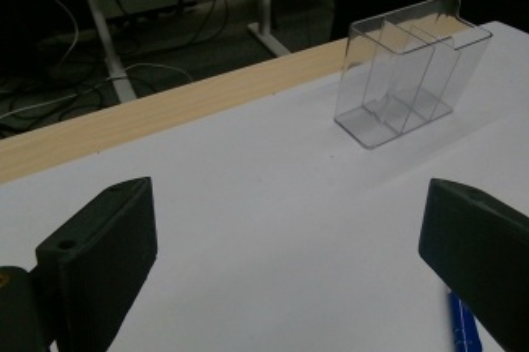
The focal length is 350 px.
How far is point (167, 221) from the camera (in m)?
0.293
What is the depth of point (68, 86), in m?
1.489
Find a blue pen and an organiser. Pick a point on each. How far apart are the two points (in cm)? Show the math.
Blue pen: at (464, 334), depth ≈ 22.6 cm
Organiser: at (417, 85), depth ≈ 31.0 cm
Difference in the image plane ≈ 18.8 cm
Depth difference = 31.0 - 22.6 = 8.4 cm
Straight-line distance = √(difference in the image plane² + depth difference²) = √(18.8² + 8.4²) = 20.6 cm
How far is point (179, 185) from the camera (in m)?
0.318
